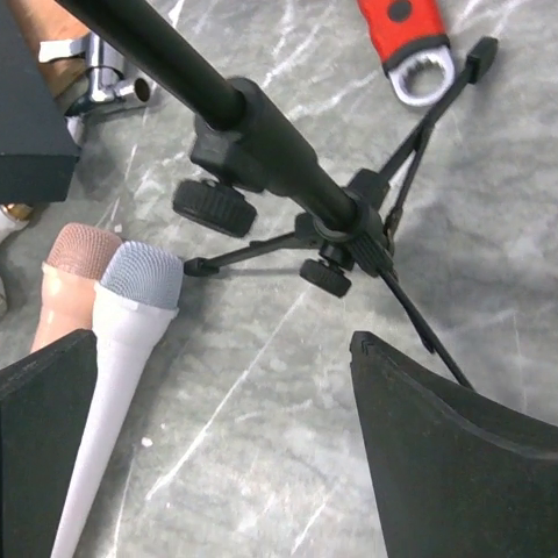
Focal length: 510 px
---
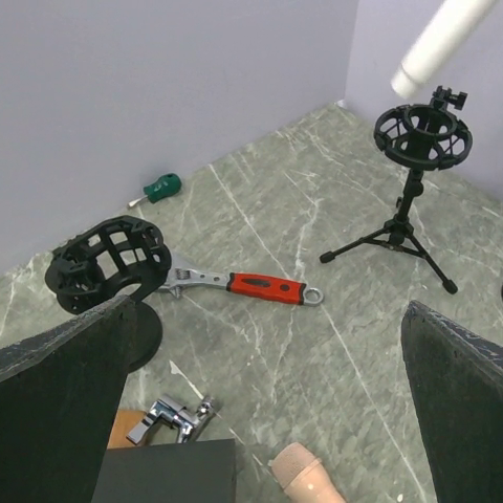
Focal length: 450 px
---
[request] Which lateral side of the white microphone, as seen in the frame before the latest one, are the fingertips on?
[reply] right
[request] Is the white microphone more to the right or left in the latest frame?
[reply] right
